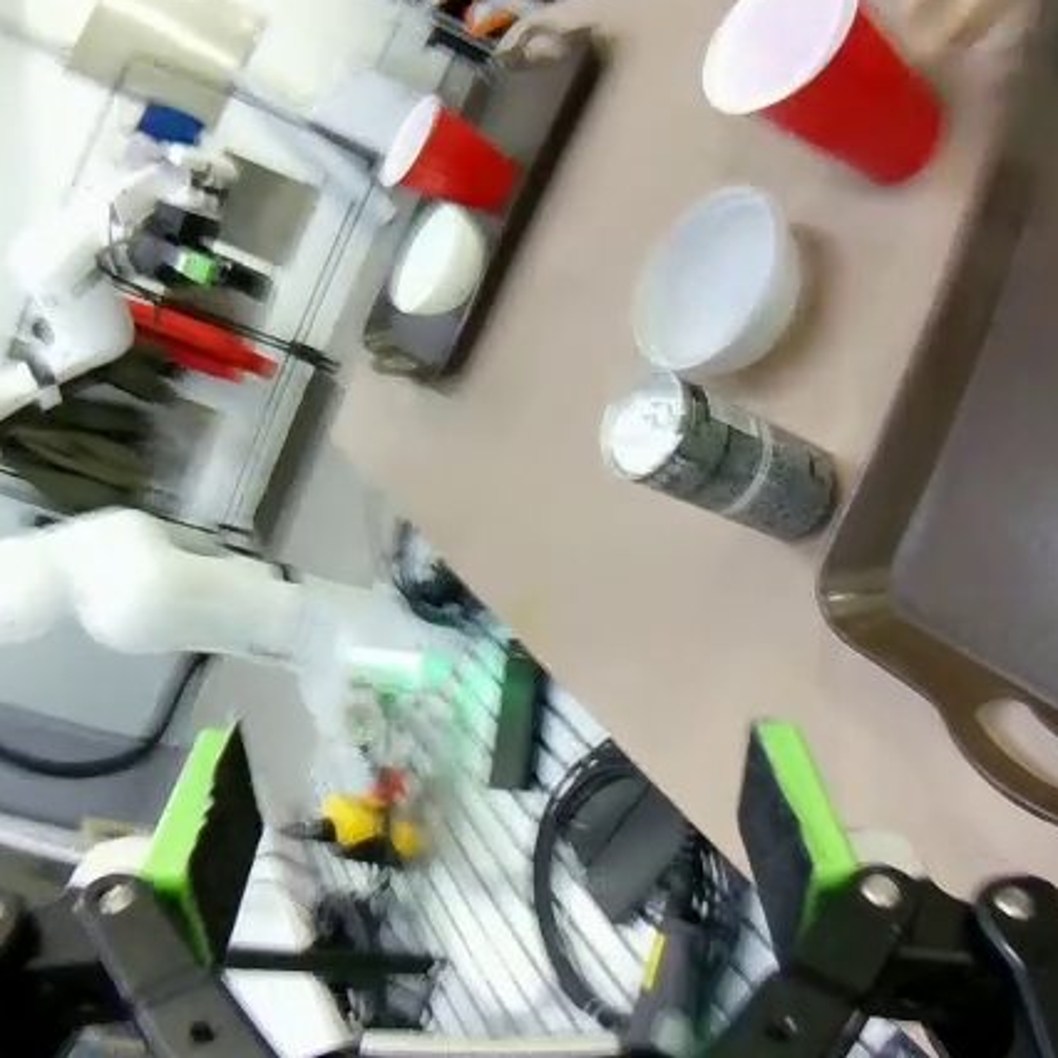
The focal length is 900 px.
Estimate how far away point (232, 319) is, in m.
4.353
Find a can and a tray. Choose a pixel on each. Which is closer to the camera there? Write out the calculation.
Can: at (716, 458), depth ≈ 37.8 cm
Tray: at (1049, 545), depth ≈ 31.1 cm
Compare the depths: 31.1 < 37.8
Answer: tray
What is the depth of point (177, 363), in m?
4.194
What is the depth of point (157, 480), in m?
4.351
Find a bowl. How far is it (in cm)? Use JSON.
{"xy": [723, 279], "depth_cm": 52.8}
